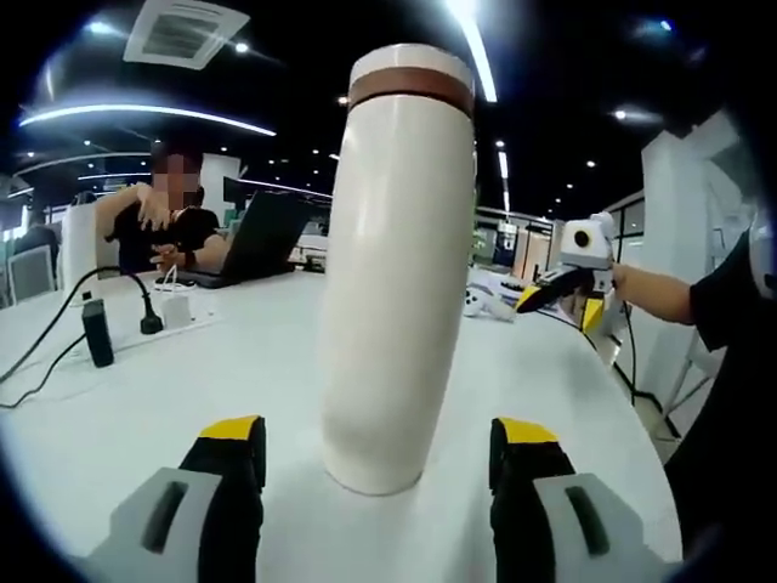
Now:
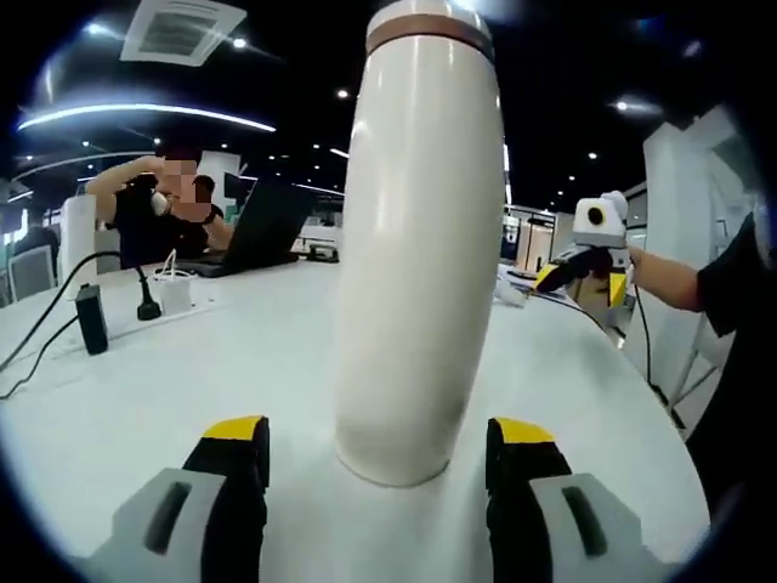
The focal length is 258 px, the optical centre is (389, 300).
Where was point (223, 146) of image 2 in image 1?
[223, 149]
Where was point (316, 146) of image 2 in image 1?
[315, 151]
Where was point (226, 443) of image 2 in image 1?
on the gripper
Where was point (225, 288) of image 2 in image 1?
[224, 301]
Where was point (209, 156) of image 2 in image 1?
[209, 159]
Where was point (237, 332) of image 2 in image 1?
[236, 348]
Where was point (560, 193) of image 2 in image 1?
[557, 201]
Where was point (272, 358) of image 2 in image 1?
[270, 377]
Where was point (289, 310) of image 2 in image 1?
[285, 326]
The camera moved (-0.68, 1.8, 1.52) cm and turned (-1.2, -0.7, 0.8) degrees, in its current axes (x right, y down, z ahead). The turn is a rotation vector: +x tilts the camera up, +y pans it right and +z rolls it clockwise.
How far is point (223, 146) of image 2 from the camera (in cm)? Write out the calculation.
Same point in image 1: (223, 149)
Lens distortion: too large to triangulate
Estimated depth ~ 380.4 cm
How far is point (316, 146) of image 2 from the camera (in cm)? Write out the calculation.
Same point in image 1: (315, 151)
Lens distortion: too large to triangulate
Estimated depth ~ 459.8 cm
